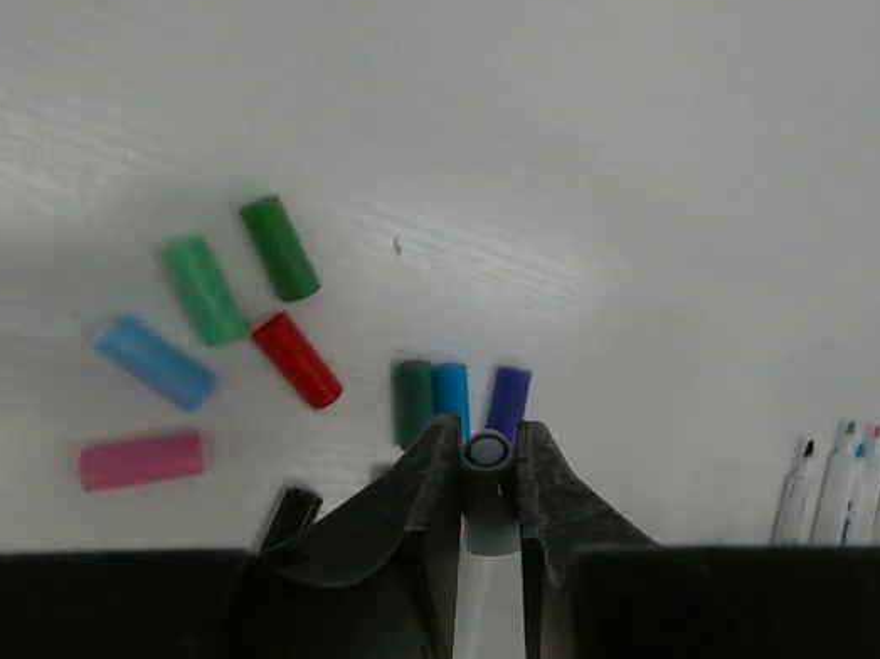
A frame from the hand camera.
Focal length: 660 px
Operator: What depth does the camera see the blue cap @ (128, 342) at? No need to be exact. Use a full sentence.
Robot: The range from the camera to the blue cap @ (128, 342) is 17 cm.
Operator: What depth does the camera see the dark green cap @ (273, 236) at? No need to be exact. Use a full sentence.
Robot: The range from the camera to the dark green cap @ (273, 236) is 19 cm.
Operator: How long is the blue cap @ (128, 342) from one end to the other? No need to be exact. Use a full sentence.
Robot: Measured end to end, the blue cap @ (128, 342) is approximately 3 cm.
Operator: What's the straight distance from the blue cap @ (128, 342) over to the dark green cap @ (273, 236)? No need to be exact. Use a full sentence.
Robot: From the blue cap @ (128, 342) to the dark green cap @ (273, 236) it is 5 cm.
